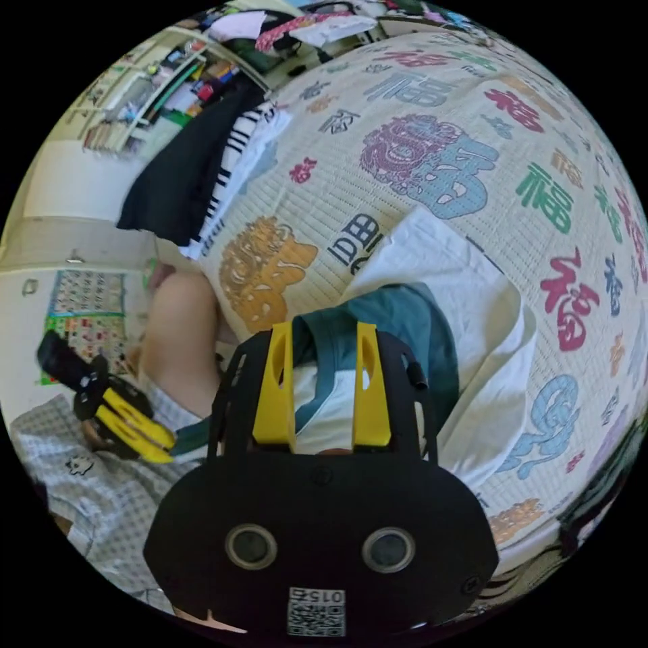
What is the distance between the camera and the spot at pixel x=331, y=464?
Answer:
4.7 centimeters
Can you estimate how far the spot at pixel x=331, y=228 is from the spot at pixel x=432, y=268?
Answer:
12.2 centimeters
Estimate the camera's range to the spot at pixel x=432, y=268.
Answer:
16.4 centimeters
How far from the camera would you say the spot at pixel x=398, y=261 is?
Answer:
17.7 centimeters
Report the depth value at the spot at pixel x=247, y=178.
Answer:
26.6 centimeters
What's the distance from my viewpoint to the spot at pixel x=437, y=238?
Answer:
15.9 centimeters
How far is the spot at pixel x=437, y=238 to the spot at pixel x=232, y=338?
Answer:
31.6 centimeters
